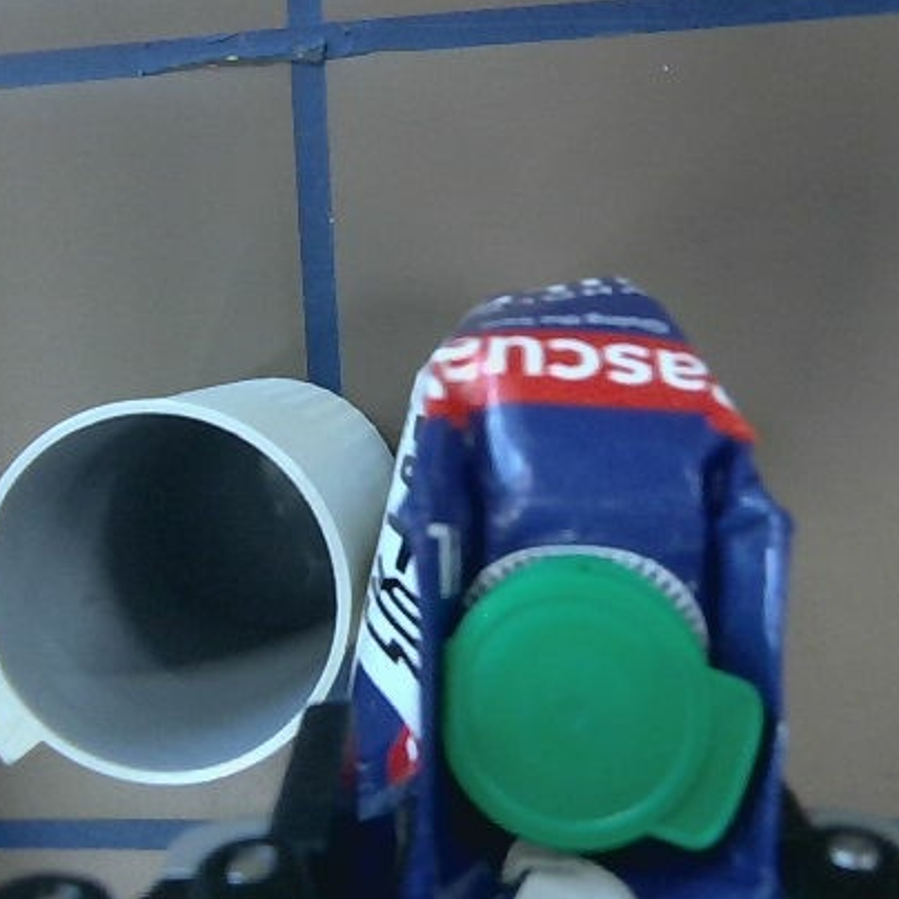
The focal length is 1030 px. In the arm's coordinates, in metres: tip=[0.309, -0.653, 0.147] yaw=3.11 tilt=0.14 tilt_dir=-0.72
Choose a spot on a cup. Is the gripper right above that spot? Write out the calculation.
Cup: pixel (174, 550)
Where the gripper would land: (514, 757)
Gap right in the picture ≈ -0.106 m
Gap up in the picture ≈ 0.008 m
Picture right, in the arm's axes = (cos(yaw), sin(yaw)) = (cos(3.11), sin(3.11)) = (-1.000, 0.032)
Picture up, in the arm's axes = (-sin(yaw), cos(yaw)) = (-0.032, -1.000)
Move = gap right · picture right + gap up · picture up = -0.106 · (-1.000, 0.032) + 0.008 · (-0.032, -1.000) = (0.106, -0.011) m
New position = tip + move = (0.309, -0.653) + (0.106, -0.011) = (0.415, -0.664) m
Length of the move = √(0.106² + (-0.011)²) = 0.107 m
Lined up (within 0.02 m)? 0.107 ≥ 0.02, so no
